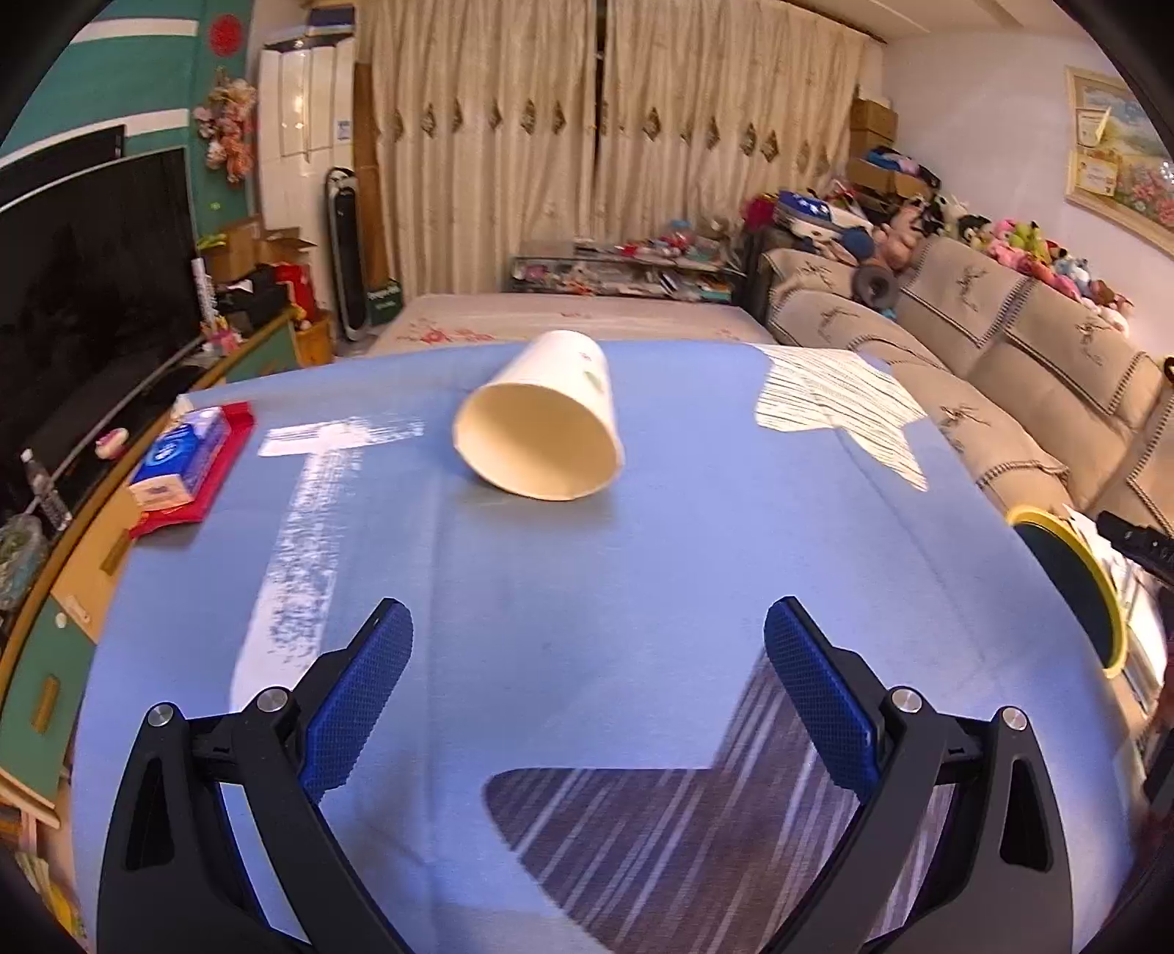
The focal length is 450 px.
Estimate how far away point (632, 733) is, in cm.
14.1
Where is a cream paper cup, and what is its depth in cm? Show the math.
Pixel: (540, 415)
Opposite edges: (521, 353), (548, 501)
Size in the image = √((548 - 521)² + (501 - 353)²) = 150 px
Physical size ≈ 7.5 cm
Distance = focal length × physical size / size in the image = 450 × 7.5 / 150 = 22.5 cm
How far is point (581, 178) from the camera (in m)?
2.218
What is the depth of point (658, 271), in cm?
224.2
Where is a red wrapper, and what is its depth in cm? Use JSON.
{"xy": [225, 470], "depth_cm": 22.3}
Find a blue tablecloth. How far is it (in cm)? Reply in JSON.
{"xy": [661, 558], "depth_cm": 20.3}
